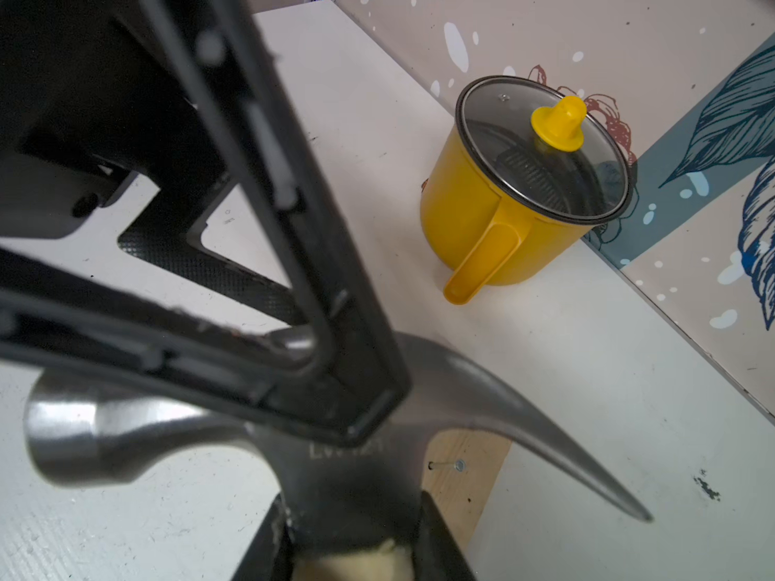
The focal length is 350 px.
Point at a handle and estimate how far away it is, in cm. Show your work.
Pixel: (504, 236)
Edges: (458, 304), (512, 219)
Size in the image = √((512 - 458)² + (304 - 219)²) = 101 px
Physical size ≈ 8.7 cm
Depth = focal length × physical size / size in the image = 350 × 8.7 / 101 = 30.1 cm
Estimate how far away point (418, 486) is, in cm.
8.0
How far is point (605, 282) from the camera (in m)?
0.436
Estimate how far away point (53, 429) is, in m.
0.071
